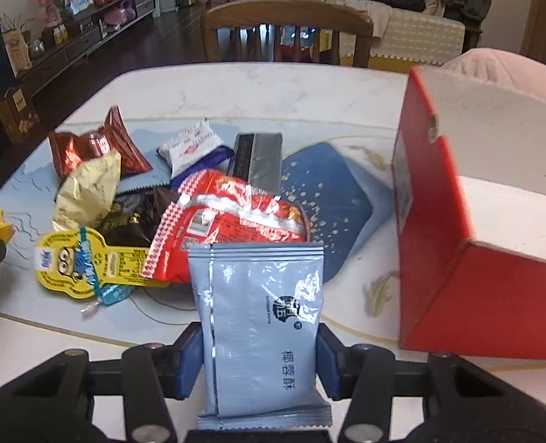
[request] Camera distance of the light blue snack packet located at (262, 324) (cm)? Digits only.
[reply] 13.1
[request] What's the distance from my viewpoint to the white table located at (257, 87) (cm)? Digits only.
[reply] 48.2
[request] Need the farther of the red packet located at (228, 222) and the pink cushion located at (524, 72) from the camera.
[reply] pink cushion
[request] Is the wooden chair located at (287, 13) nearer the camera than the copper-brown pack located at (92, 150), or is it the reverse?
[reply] copper-brown pack
